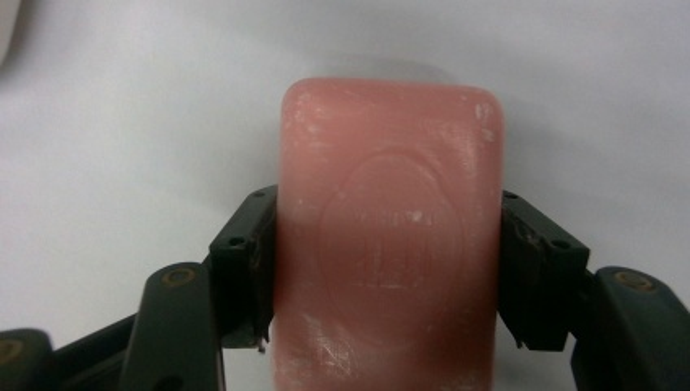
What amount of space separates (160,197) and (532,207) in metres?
0.113

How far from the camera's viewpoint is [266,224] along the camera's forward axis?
0.236ft

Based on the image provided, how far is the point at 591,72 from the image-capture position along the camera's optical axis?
0.113 metres

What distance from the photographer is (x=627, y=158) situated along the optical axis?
0.115 metres

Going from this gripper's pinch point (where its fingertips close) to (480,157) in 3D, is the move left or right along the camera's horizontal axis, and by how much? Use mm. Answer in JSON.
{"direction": "right", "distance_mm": 18}

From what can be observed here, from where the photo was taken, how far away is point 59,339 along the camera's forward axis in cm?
12.5

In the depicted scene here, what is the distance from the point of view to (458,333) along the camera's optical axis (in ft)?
0.231

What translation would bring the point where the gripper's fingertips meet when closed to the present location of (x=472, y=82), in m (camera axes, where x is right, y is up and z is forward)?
(0.033, 0.043, 0.002)

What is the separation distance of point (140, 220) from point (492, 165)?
112 mm

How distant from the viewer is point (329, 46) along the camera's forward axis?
11.5 cm

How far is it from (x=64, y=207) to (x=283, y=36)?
0.313 ft

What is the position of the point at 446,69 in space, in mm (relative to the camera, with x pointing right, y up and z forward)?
(33, 41, 114)

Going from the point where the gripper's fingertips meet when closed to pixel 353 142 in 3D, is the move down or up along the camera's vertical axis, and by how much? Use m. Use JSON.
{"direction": "up", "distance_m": 0.017}

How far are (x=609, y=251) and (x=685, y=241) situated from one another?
25 millimetres

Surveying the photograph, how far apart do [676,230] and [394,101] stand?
0.113 metres

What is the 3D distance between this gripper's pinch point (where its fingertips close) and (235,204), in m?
0.046

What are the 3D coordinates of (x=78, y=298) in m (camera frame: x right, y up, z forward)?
(-0.093, -0.037, 0.123)

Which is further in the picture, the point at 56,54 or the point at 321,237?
the point at 56,54

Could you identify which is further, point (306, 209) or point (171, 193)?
point (171, 193)

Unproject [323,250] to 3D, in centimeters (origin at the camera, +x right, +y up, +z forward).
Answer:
(-0.4, -1.1, 7.0)

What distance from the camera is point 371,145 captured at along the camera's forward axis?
0.070 metres

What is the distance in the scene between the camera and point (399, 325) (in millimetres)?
70

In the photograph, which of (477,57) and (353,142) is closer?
(353,142)

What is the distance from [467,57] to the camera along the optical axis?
0.373 ft
